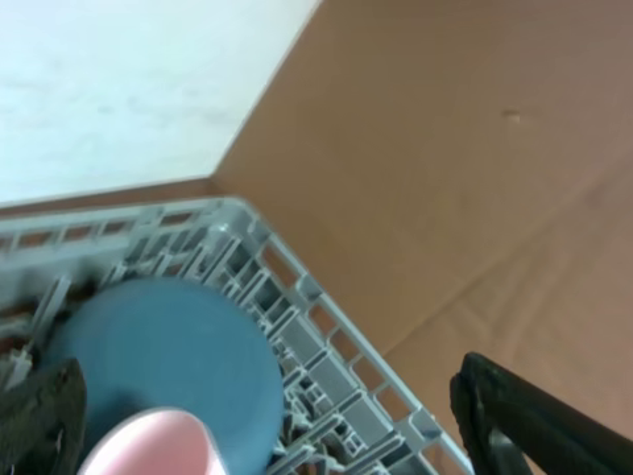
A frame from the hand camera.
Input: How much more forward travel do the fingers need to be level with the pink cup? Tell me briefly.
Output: About 107 mm along the axis.
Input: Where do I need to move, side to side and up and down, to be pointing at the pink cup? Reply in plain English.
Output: 62 mm left and 147 mm down to line up with the pink cup.
